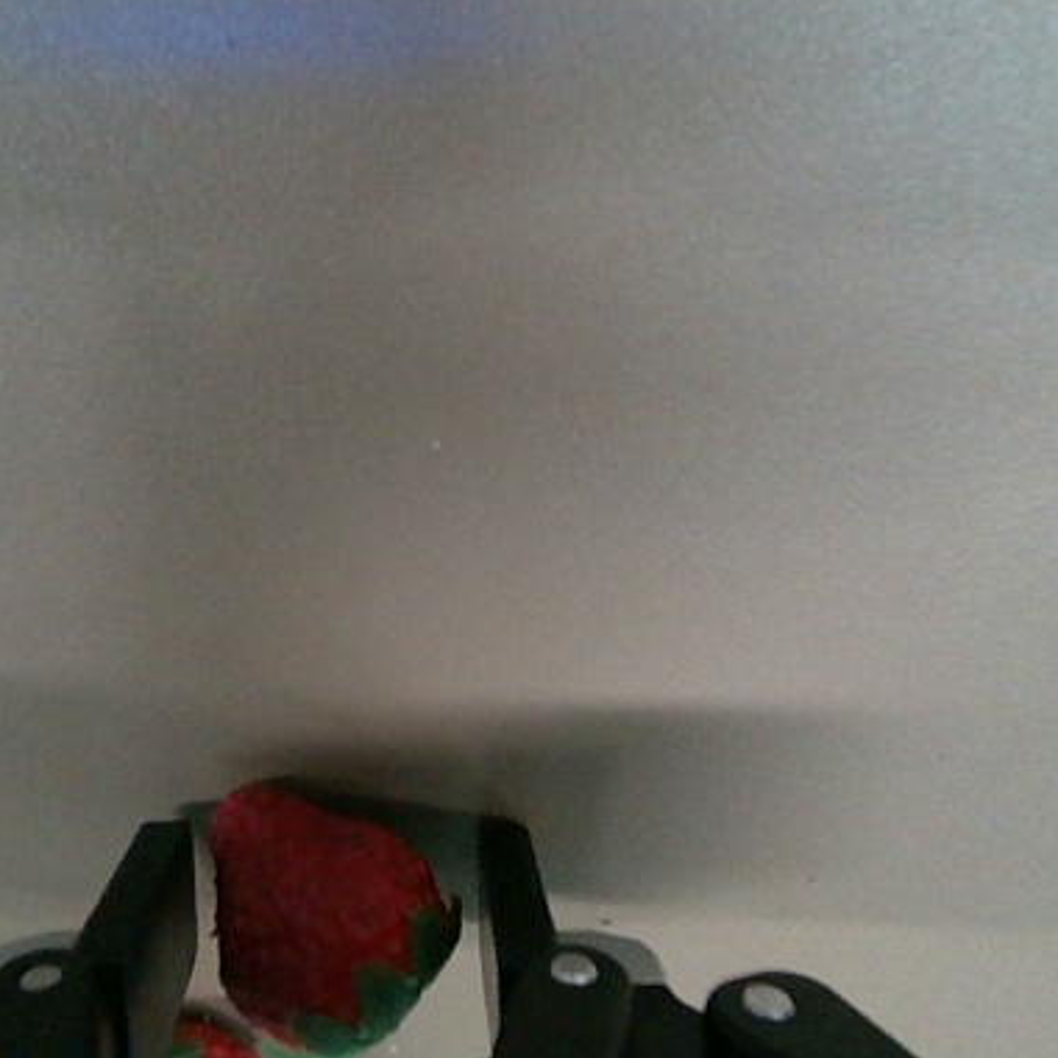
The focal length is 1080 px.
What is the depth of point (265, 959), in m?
0.14
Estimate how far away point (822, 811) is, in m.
0.14
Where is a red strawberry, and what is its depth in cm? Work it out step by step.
Position in the image: (335, 925)
Edges: (225, 799), (399, 1020)
Apparent span = √((399 − 225)² + (1020 − 799)²) = 281 px
Real span ≈ 3.6 cm
Depth = focal length × real span ÷ apparent span = 1080 × 3.6 ÷ 281 = 13.8 cm
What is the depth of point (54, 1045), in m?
0.10
